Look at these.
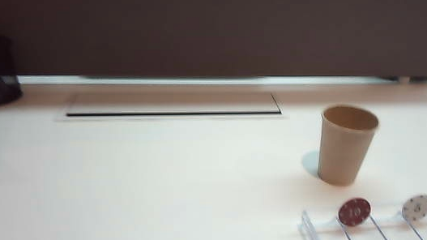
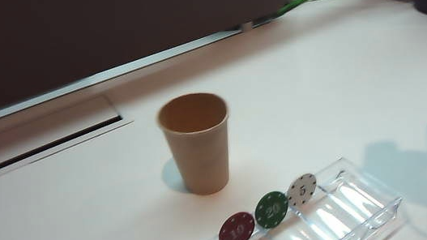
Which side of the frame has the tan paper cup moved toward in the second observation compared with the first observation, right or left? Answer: left
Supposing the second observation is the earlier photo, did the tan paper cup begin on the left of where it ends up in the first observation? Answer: yes
